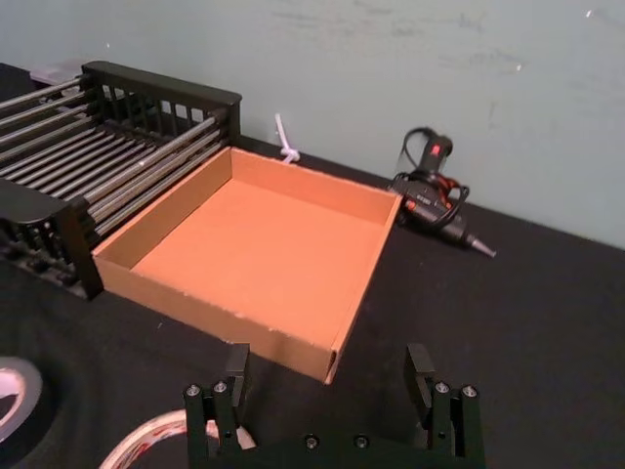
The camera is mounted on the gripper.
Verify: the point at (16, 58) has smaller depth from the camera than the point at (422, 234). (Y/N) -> N
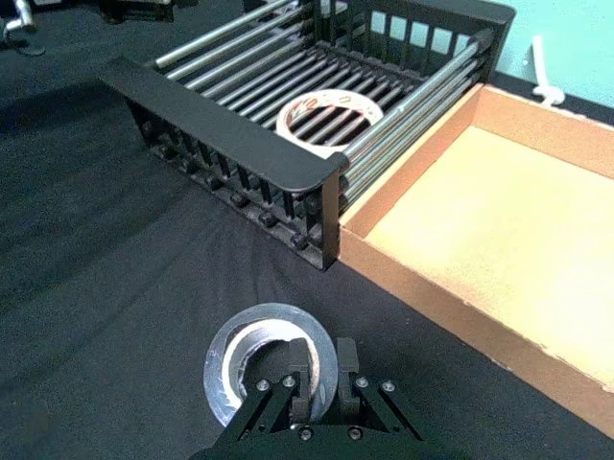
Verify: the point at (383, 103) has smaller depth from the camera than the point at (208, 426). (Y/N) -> N
